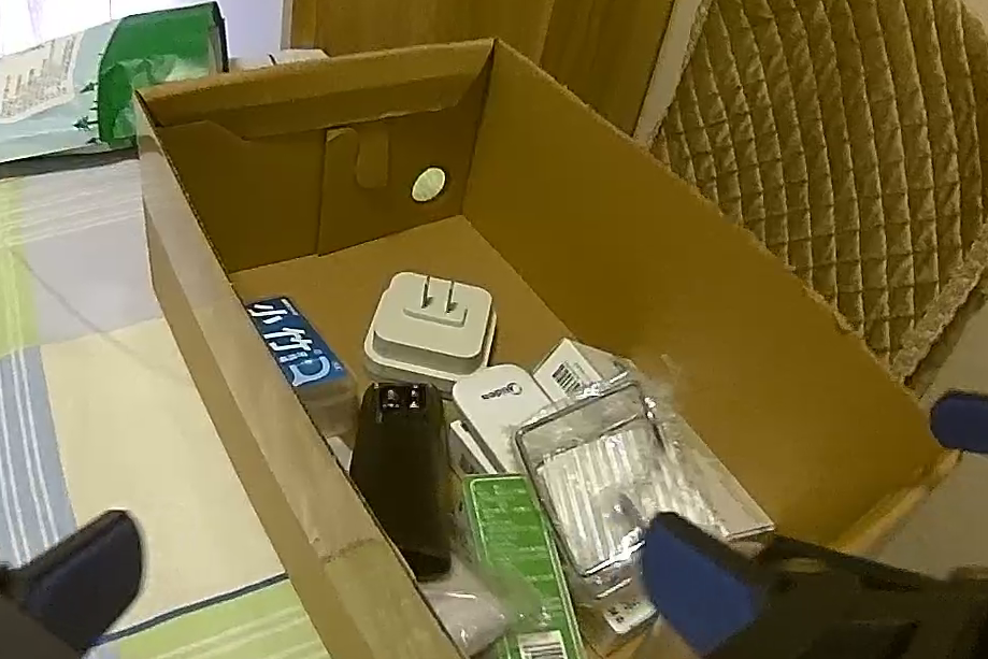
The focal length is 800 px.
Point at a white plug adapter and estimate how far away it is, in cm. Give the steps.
Position in the image: (433, 330)
Endpoints: (372, 320), (491, 344)
Apparent span = sqrt((491 - 372)^2 + (344 - 320)^2) = 121 px
Actual span ≈ 6.1 cm
Depth = focal length * actual span / apparent span = 800 * 6.1 / 121 = 40.3 cm
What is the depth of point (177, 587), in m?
0.319
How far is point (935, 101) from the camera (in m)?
0.580
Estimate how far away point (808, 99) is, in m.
0.701
